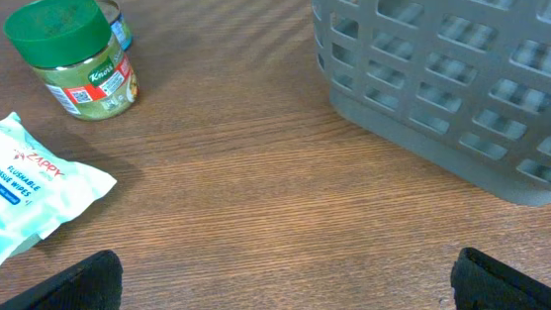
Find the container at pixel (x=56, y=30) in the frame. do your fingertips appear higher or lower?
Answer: lower
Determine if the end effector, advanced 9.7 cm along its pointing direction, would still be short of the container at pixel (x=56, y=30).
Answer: yes
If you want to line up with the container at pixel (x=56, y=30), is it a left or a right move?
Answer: left
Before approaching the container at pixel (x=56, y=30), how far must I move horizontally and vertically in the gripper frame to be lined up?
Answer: left by 17.6 cm, then up by 5.1 cm
